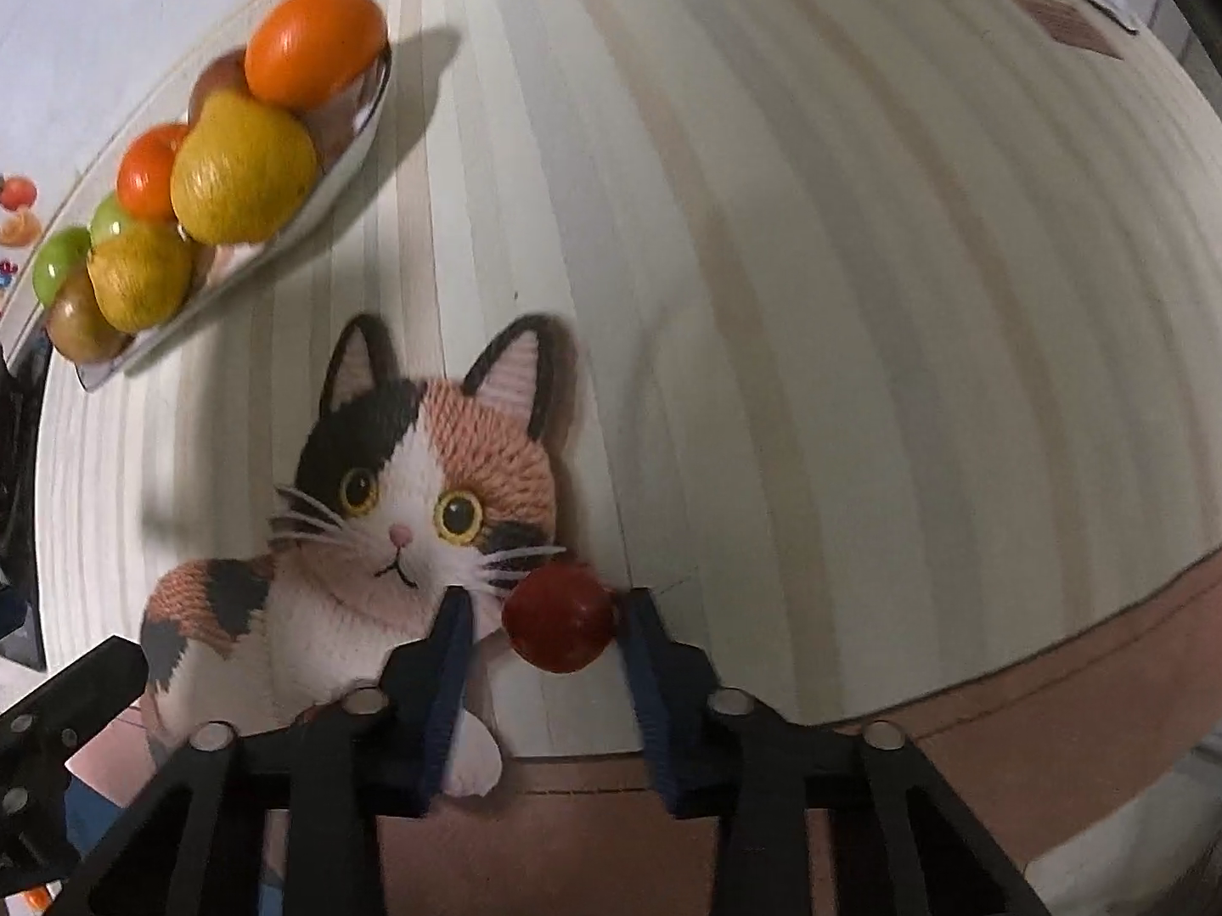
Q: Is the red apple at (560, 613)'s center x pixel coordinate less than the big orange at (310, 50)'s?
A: No.
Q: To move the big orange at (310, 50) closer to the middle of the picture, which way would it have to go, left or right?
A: Right.
